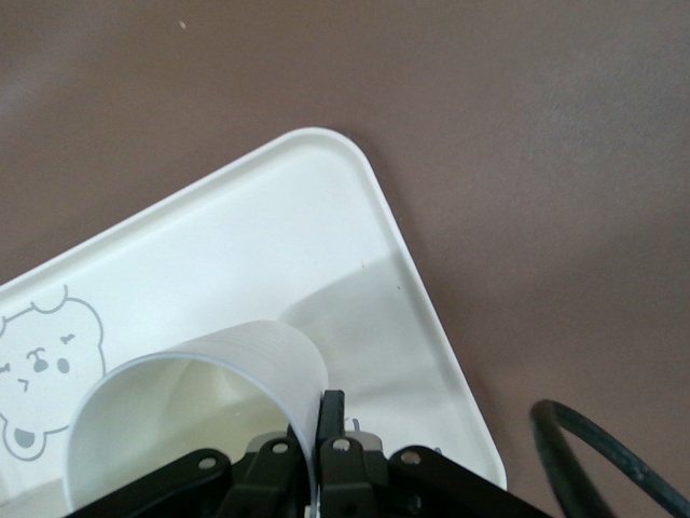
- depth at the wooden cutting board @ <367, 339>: Wooden cutting board not visible.
